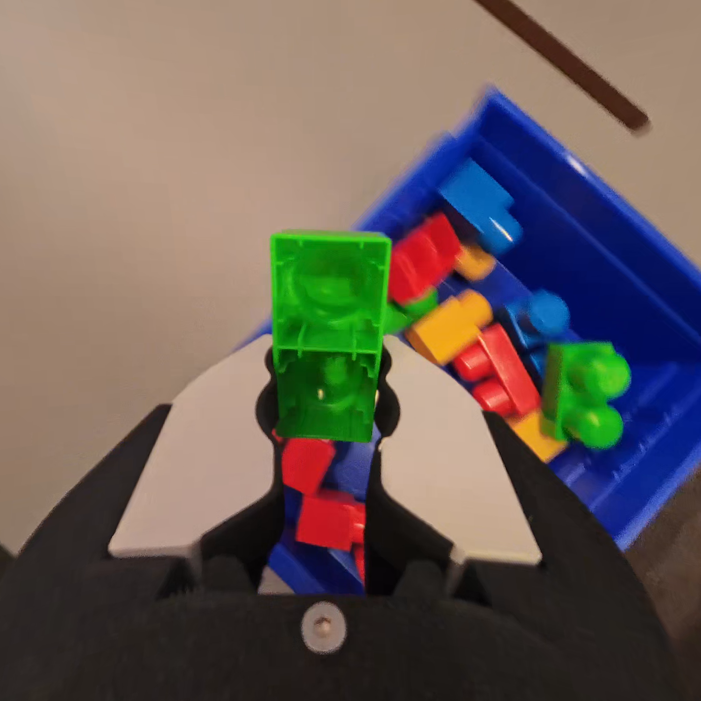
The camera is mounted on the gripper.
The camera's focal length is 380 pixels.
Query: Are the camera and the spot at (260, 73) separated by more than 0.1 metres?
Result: yes
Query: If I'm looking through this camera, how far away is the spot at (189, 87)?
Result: 30.7 centimetres
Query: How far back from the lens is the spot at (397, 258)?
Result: 22.6 centimetres
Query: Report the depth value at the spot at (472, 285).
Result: 31.0 centimetres
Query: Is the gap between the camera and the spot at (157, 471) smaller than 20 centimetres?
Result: yes
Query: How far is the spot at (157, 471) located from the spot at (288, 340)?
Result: 5.0 centimetres
